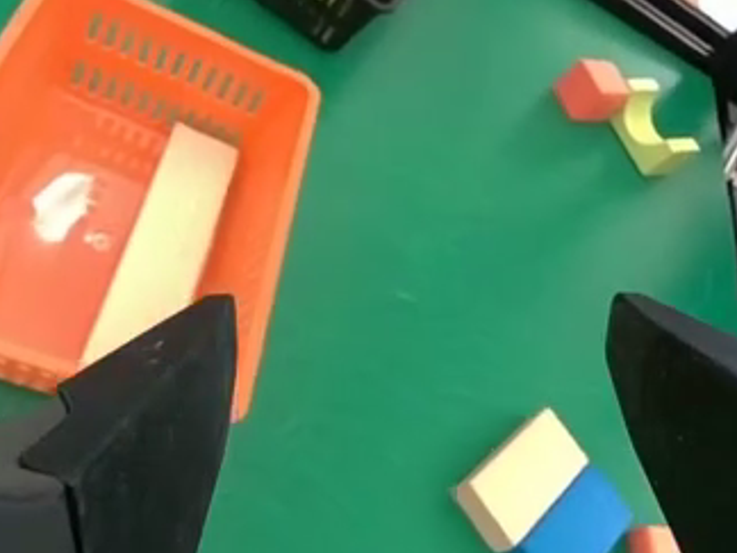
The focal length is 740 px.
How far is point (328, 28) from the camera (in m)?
0.39
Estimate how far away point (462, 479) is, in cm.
30.9
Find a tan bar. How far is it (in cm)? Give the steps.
Position in the image: (155, 240)
Edges: (128, 243), (202, 272)
Size in pixels = sqrt((202 - 128)^2 + (272 - 243)^2) = 79 px
True size: about 3.0 cm
Depth = focal length * true size / size in pixels = 740 * 3.0 / 79 = 28.1 cm
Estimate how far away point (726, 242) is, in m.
0.49
